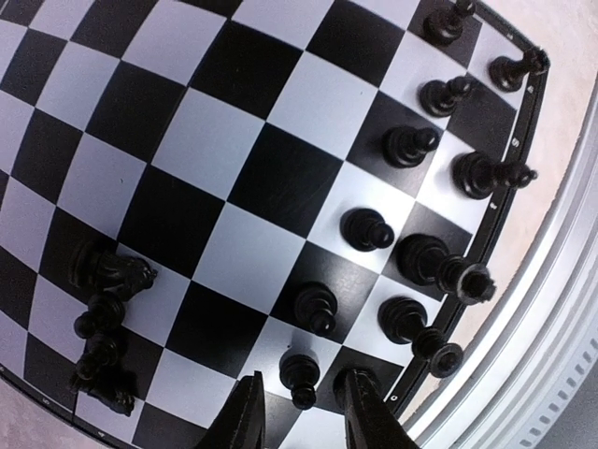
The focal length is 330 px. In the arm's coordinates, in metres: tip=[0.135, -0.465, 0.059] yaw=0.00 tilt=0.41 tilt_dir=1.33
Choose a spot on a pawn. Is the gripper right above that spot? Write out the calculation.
Pawn: at (301, 379)
Going straight down, the gripper lands at: (296, 354)
Gap right in the image ≈ 0.001 m
Gap up in the image ≈ -0.008 m
Image right, in the arm's axes = (cos(yaw), sin(yaw)) = (cos(0.00), sin(0.00)) = (1.000, 0.000)
Image up, in the arm's axes = (-sin(yaw), cos(yaw)) = (0.000, 1.000)
Move = gap right * image right + gap up * image up = 0.001 * (1.000, 0.000) + (-0.008) * (0.000, 1.000) = (0.001, -0.008) m
Goal = tip + move = (0.135, -0.465) + (0.001, -0.008) = (0.136, -0.473) m
Length of the move = sqrt(0.001^2 + (-0.008)^2) = 0.008 m
Lined up (within 0.02 m)? 0.008 < 0.02, so yes
